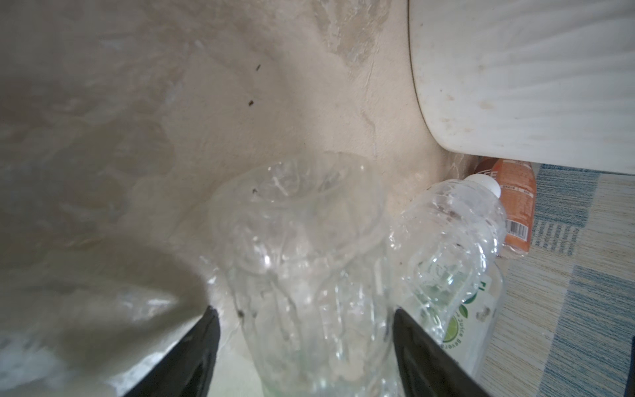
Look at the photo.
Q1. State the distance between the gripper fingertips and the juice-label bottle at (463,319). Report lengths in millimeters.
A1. 151

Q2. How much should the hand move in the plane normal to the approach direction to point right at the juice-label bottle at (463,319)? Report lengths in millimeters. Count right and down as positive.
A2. [124, 71]

